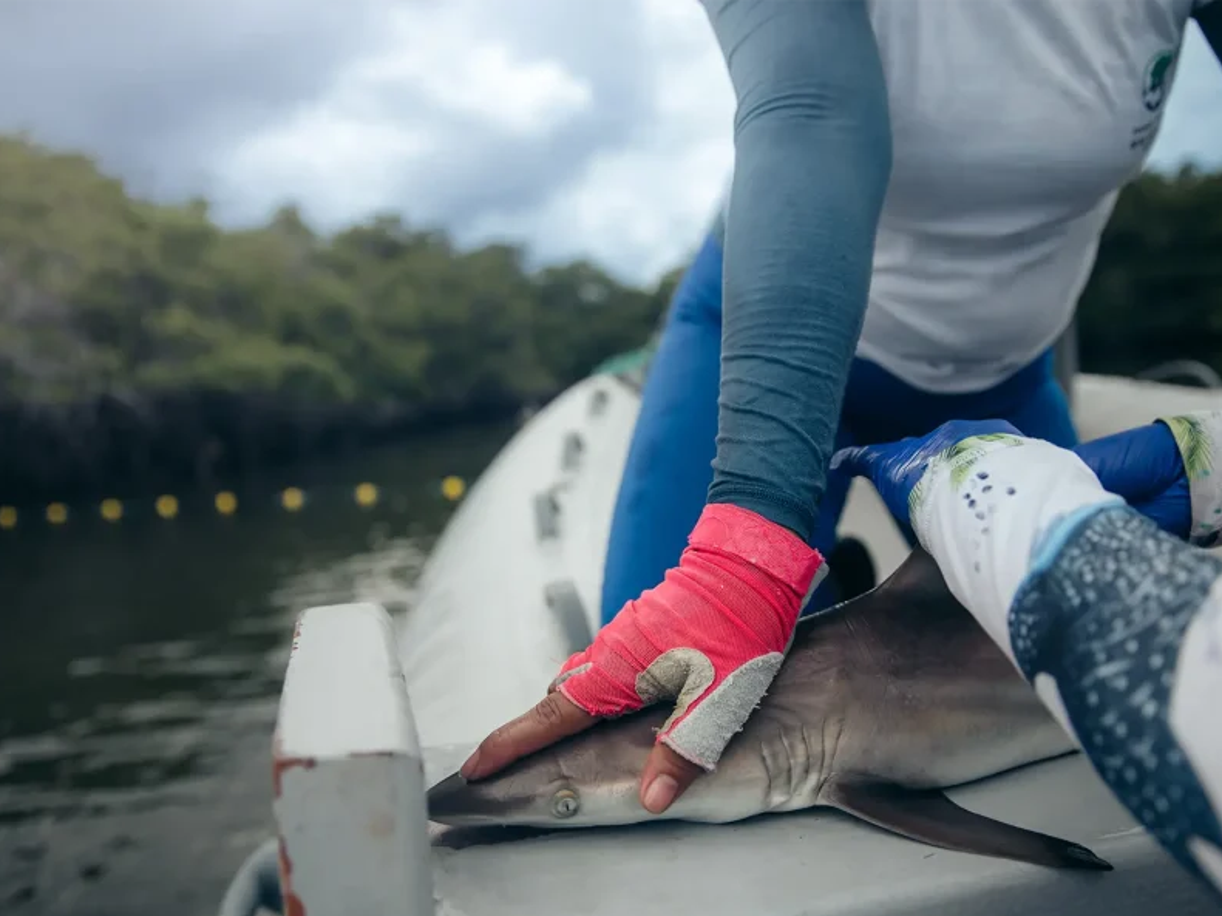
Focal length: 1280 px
How wide is the pink hand wrap at pixel (703,635) from the gripper's point of view, in centimeters? Roughly is fine. -> around 8 cm
